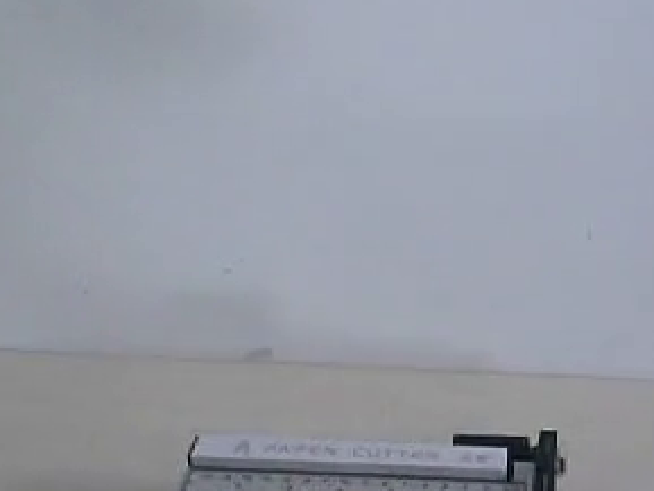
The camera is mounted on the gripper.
The camera sees pixel (406, 320) at a depth of 27.1 inches.
Ranking pixel (643, 46) and pixel (134, 363) by depth, the farther comes out as pixel (134, 363).
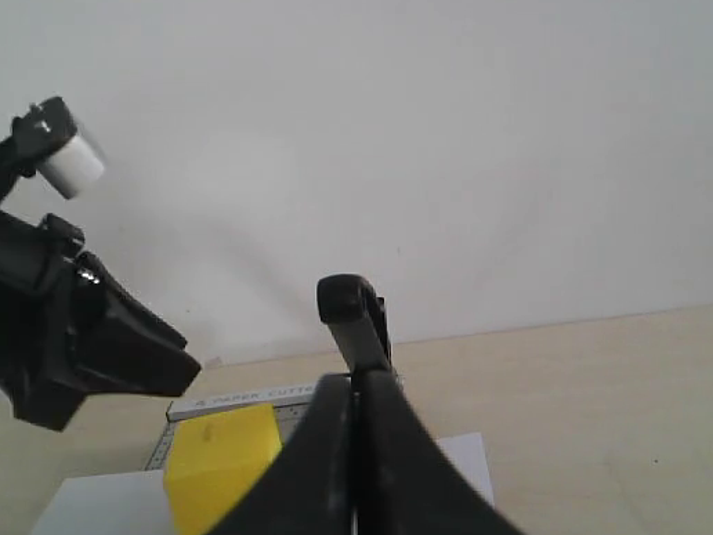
The camera sees the paper @ (86, 530) at a depth of 17.6 inches.
Ranking pixel (695, 387) and the cube @ (223, 467) by depth, the farther comes out as pixel (695, 387).
